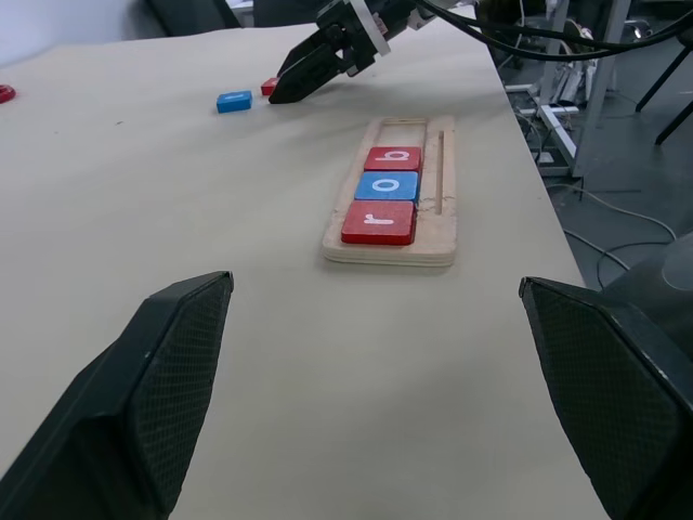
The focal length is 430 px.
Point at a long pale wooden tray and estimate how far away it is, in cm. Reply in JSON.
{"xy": [434, 246], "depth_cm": 18.4}
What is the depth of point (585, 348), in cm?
7.5
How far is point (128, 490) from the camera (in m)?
0.060
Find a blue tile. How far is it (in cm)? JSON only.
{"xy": [379, 184], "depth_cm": 22.4}
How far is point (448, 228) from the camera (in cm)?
19.4
